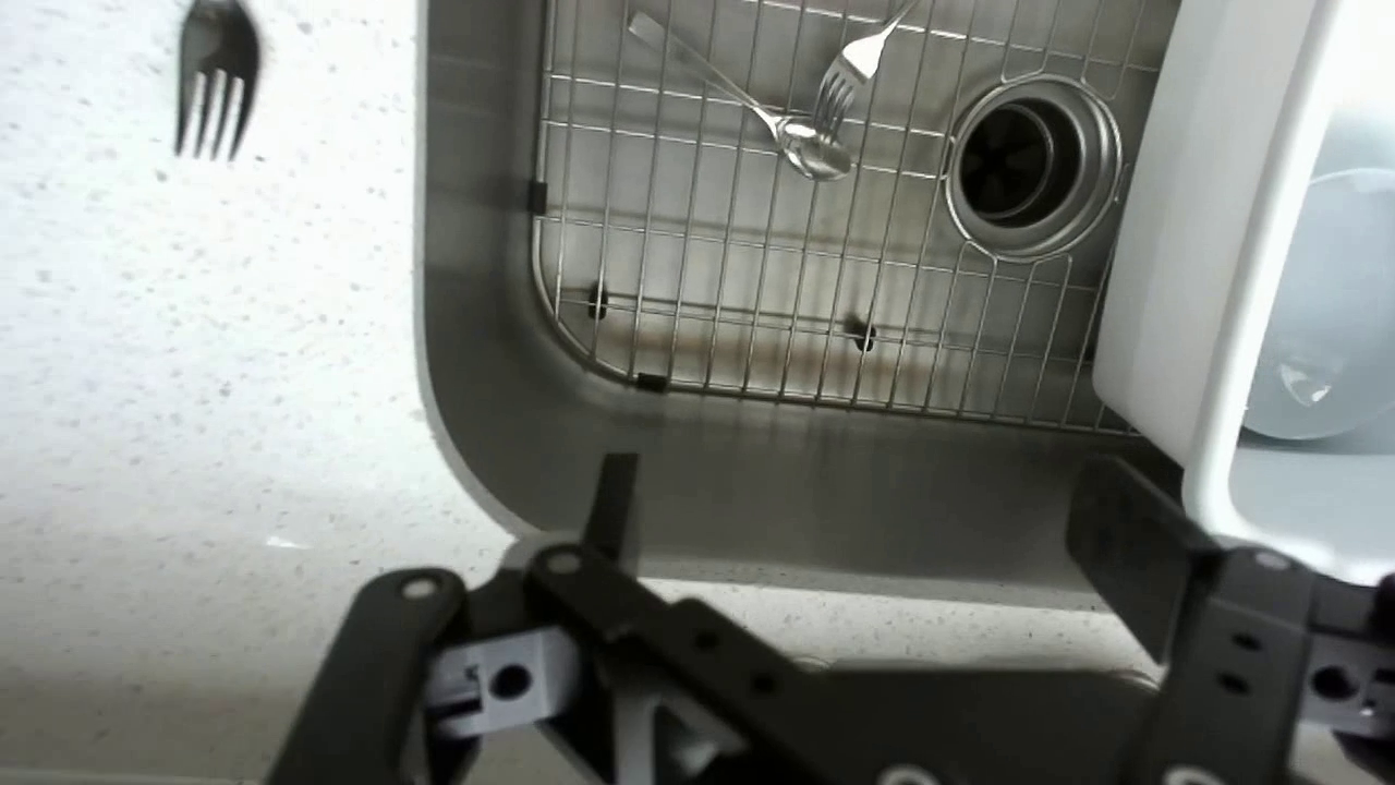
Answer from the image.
estimated width of the drain at (x=1033, y=165): 11.5 centimetres
distant one of the fork at (x=220, y=50), the spoon at (x=815, y=154): the spoon
the drain at (x=1033, y=165) camera depth: 56.3 centimetres
